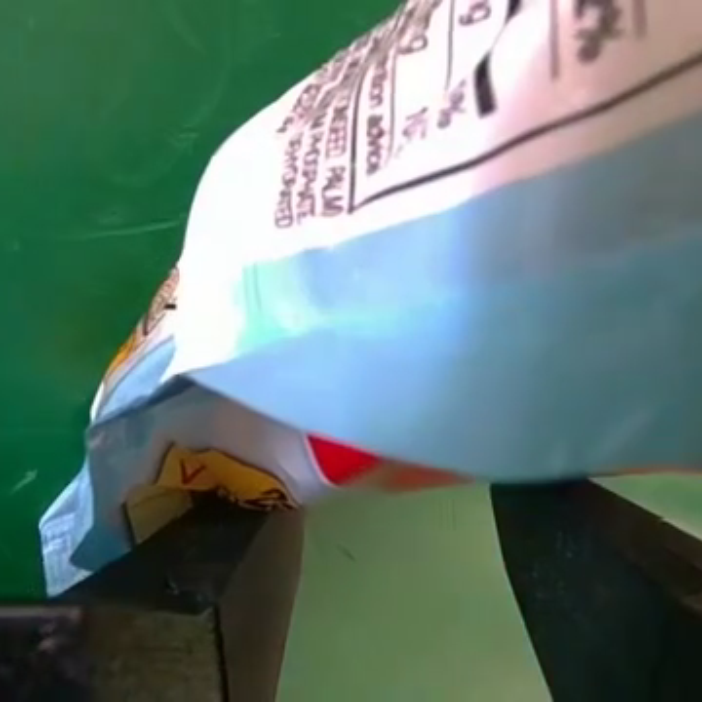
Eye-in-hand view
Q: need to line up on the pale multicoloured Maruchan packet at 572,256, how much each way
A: 0.9 cm right and 4.5 cm up
